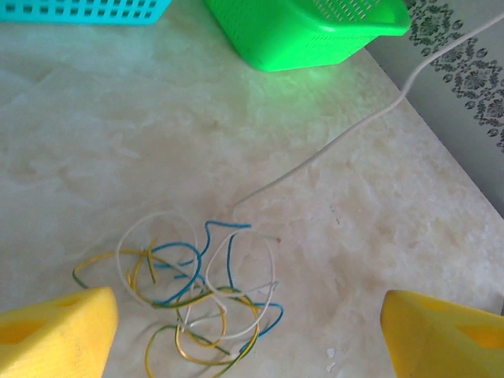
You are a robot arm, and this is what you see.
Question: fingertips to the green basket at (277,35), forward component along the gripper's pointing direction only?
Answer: 26.2 cm.

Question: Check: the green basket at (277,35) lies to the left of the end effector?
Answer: No.

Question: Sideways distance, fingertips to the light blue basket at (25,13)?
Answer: Left 16.7 cm.

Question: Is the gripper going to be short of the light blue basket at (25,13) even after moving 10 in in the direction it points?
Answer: No.

